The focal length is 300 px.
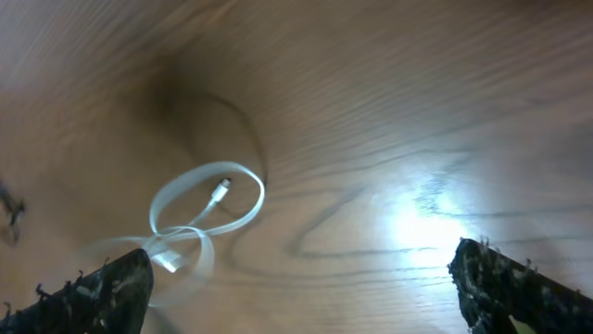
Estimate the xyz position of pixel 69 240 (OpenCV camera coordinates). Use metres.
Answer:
(-0.408, 0.137, 0.543)

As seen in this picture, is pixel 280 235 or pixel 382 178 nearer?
pixel 382 178

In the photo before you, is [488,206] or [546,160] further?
[488,206]

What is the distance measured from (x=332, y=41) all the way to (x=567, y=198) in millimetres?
185

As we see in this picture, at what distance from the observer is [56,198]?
1.675 feet

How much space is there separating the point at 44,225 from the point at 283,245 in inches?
21.26

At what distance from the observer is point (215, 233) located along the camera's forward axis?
351mm

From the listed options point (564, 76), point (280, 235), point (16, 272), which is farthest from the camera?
point (16, 272)

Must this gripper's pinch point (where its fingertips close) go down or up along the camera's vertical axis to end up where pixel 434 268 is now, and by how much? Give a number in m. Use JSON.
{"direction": "down", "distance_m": 0.049}

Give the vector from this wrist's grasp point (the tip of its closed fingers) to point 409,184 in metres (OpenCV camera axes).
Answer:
(0.088, -0.021, 0.134)

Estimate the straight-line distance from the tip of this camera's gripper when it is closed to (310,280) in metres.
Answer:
0.230

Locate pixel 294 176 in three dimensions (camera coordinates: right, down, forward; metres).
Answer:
(0.000, 0.010, 0.275)

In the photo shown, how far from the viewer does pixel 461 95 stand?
7.65 inches

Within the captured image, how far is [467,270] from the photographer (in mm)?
88

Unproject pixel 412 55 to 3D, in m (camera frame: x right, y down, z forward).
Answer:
(0.079, -0.073, 0.199)

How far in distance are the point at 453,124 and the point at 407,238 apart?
0.098 meters

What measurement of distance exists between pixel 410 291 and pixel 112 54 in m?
0.386

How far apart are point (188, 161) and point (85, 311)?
27.4cm

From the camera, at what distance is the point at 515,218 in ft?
0.668

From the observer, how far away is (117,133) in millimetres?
372

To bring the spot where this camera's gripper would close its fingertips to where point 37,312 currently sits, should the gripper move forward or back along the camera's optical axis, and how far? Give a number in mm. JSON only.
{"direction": "back", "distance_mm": 34}

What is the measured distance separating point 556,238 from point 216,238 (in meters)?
0.310

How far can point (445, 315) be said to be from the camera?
25.2 cm

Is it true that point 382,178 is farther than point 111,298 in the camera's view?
Yes

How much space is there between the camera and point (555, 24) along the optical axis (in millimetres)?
164

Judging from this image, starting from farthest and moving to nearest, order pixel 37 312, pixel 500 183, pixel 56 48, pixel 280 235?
pixel 56 48, pixel 280 235, pixel 500 183, pixel 37 312

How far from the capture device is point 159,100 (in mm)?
319
